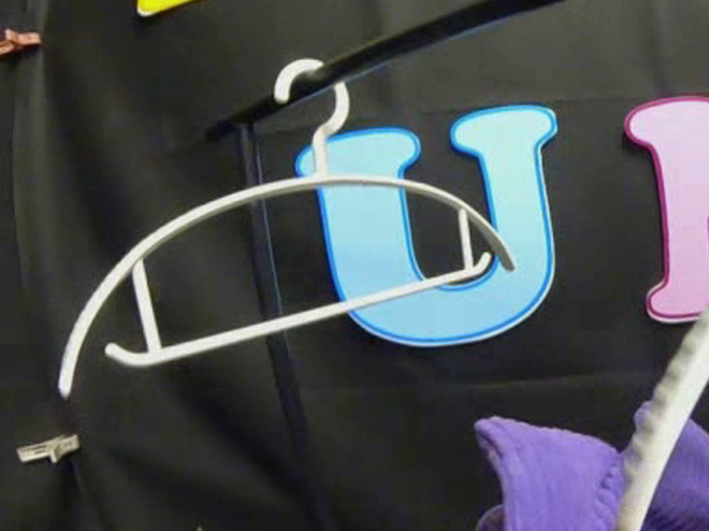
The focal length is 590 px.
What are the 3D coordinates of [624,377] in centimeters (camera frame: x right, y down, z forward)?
(32.3, 15.8, 63.5)

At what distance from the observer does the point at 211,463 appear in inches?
33.23

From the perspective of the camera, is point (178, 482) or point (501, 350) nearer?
point (501, 350)

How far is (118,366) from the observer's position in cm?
85.1

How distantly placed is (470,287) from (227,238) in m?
0.342

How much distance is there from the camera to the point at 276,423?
2.665 feet

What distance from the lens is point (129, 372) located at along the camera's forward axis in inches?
33.46

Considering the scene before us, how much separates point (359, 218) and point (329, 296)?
0.406 feet

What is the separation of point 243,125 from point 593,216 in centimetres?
42.3

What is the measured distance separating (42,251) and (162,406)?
1.088ft

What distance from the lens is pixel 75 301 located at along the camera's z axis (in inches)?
33.00

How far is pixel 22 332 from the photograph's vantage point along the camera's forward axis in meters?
0.812

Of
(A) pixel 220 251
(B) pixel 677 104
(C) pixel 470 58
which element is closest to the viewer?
(B) pixel 677 104

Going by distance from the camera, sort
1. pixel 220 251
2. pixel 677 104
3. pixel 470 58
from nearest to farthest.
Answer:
pixel 677 104 → pixel 470 58 → pixel 220 251

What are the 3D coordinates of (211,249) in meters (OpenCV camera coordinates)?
(-0.203, -0.026, 0.801)

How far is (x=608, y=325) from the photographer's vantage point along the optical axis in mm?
643

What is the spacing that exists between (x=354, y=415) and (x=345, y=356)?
3.65 inches

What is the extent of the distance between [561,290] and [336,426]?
0.359m

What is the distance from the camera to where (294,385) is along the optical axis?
508 mm

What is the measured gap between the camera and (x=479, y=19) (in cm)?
27.6

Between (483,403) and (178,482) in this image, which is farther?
(178,482)

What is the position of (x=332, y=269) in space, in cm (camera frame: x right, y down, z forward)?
(-2.9, 0.5, 75.6)

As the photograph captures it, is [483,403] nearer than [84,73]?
Yes
